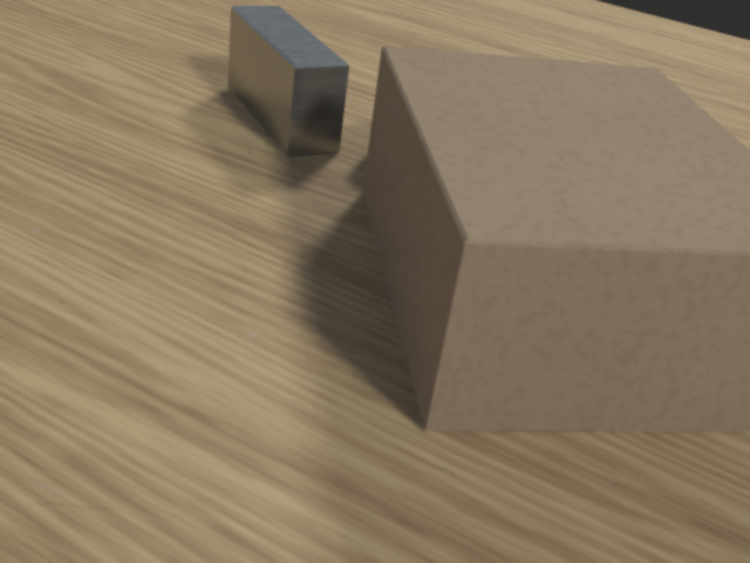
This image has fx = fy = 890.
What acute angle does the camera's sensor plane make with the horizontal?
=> Approx. 58°
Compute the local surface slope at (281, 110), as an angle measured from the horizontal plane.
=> Approx. 90°
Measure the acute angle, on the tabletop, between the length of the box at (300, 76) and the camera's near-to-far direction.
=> Approx. 31°
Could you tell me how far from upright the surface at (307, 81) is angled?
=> Approx. 0°
